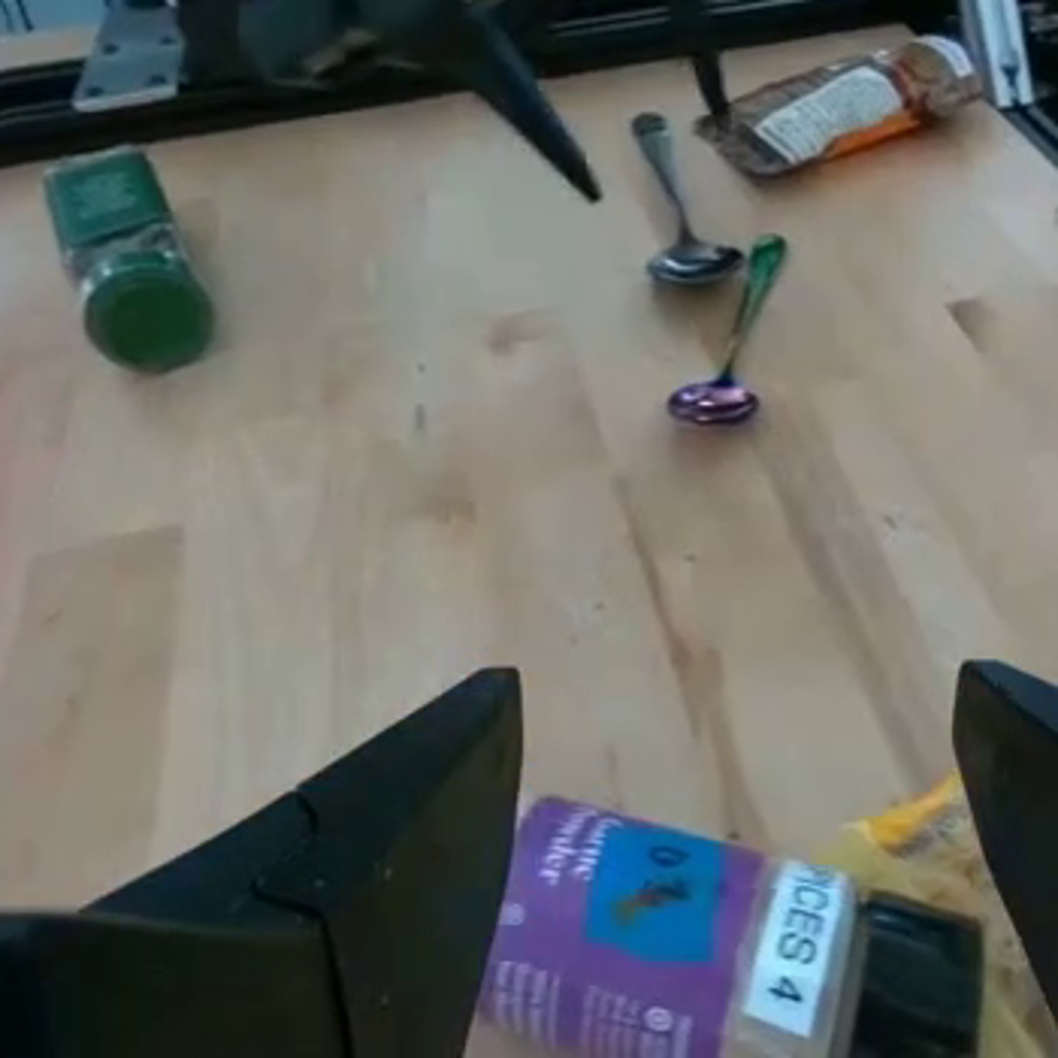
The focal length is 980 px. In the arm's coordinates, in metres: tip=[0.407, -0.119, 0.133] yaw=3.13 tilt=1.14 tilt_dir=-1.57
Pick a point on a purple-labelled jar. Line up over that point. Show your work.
Purple-labelled jar: pixel (681, 935)
Going straight down, the gripper lands at: (722, 988)
Offset right in the picture ≈ -0.006 m
Offset up in the picture ≈ 0.009 m
Picture right, in the arm's axes = (cos(yaw), sin(yaw)) = (cos(3.13), sin(3.13)) = (-1.000, 0.012)
Picture up, in the arm's axes = (-sin(yaw), cos(yaw)) = (-0.012, -1.000)
Move = offset right · picture right + offset up · picture up = -0.006 · (-1.000, 0.012) + 0.009 · (-0.012, -1.000) = (0.006, -0.009) m
Goal = tip + move = (0.407, -0.119) + (0.006, -0.009) = (0.413, -0.128) m
Distance to move = √(0.006² + (-0.009)²) = 0.011 m
Already lined up (within 0.02 m)? 0.011 < 0.02, so yes
